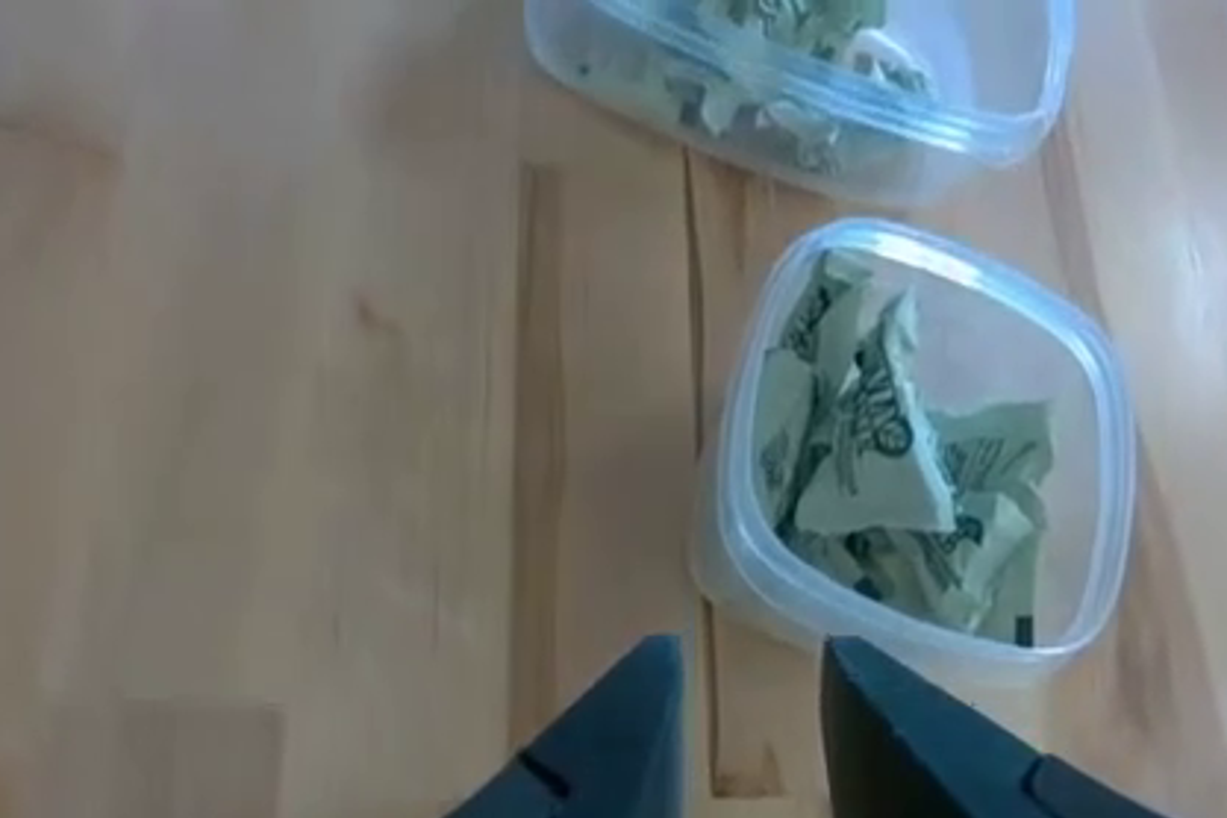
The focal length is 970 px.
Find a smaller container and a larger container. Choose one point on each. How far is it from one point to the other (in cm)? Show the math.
Smaller container: at (1013, 348), depth ≈ 20.6 cm
Larger container: at (987, 45), depth ≈ 28.1 cm
Gap in the image plane ≈ 10.5 cm
Depth gap = 28.1 - 20.6 = 7.5 cm
Distance = √(gap in the image plane² + depth gap²) = √(10.5² + 7.5²) = 12.9 cm
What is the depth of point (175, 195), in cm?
21.1
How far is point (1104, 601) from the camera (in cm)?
18.4
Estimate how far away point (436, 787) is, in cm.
19.1
